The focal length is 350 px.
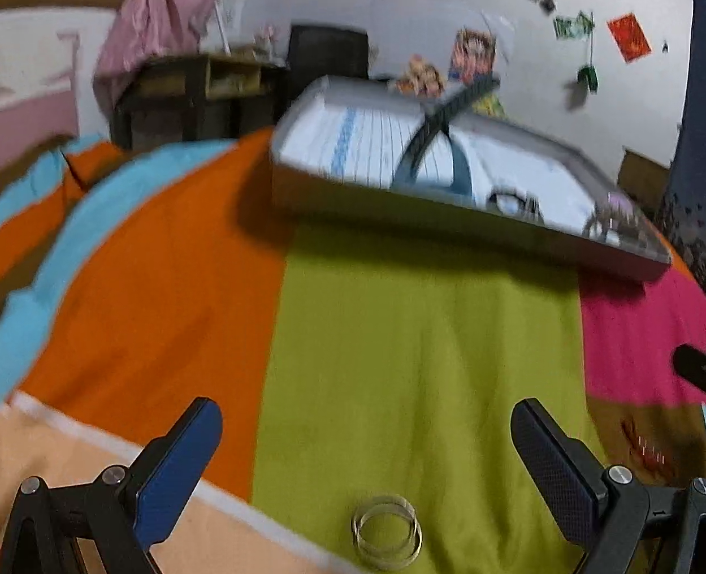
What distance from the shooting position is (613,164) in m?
1.871

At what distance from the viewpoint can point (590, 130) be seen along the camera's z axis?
1.786 metres

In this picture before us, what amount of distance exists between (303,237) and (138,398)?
0.461 ft

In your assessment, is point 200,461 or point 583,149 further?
point 583,149

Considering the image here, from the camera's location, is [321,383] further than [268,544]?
Yes

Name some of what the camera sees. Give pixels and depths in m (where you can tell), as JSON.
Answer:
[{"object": "grey tray", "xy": [429, 212], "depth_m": 0.205}, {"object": "striped bedspread", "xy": [418, 349], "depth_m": 0.191}, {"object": "red bracelet", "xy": [641, 448]}, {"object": "clear bangle", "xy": [387, 530]}, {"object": "watch", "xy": [435, 139]}]

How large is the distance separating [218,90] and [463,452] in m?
1.256

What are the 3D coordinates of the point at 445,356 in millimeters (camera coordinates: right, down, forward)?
(52, 39, 189)

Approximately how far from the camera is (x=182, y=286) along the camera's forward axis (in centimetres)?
18.8

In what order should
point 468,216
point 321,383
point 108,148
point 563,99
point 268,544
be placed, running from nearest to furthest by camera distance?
1. point 268,544
2. point 321,383
3. point 468,216
4. point 108,148
5. point 563,99

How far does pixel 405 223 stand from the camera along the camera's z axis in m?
0.214

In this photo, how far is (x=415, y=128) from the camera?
366 mm

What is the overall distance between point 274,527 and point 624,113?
280.3cm

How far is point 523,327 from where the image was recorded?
0.206 meters

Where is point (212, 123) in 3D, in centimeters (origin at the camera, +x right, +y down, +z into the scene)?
(-79.1, -92.3, 169.0)

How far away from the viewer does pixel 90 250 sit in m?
0.238

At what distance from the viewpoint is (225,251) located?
208 millimetres

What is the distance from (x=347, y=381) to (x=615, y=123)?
2.666 metres
